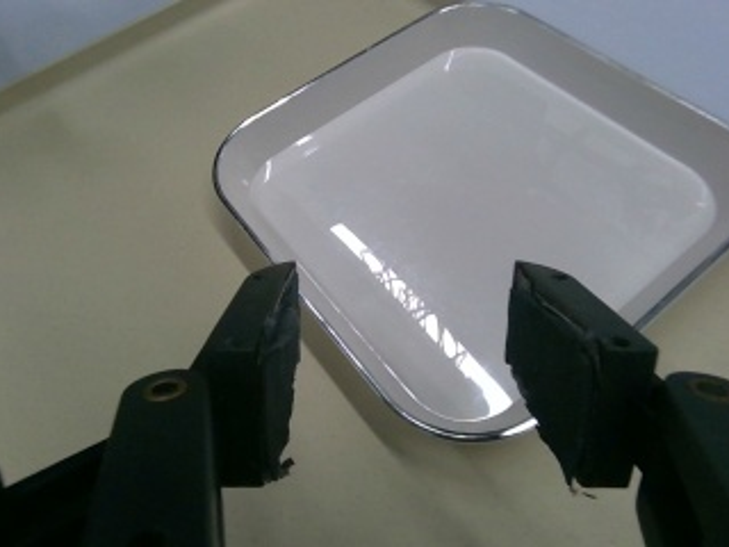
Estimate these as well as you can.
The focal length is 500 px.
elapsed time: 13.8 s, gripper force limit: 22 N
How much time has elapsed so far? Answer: The elapsed time is 13.8 s.
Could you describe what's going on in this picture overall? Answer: A shiny, pale dish with rounded corners and a dark metallic-looking rim rests on a plain beige surface. Two dark gripper fingers with worn, ragged edges reach in from the bottom of the view. Light is reflecting brightly off the glossy surface near one side.
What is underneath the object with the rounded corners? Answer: The rounded-corner tray is sitting on a beige surface.
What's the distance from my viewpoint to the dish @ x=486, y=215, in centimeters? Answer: 18.7 cm
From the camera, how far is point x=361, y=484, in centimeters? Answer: 14.5 cm
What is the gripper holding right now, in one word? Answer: Nothing
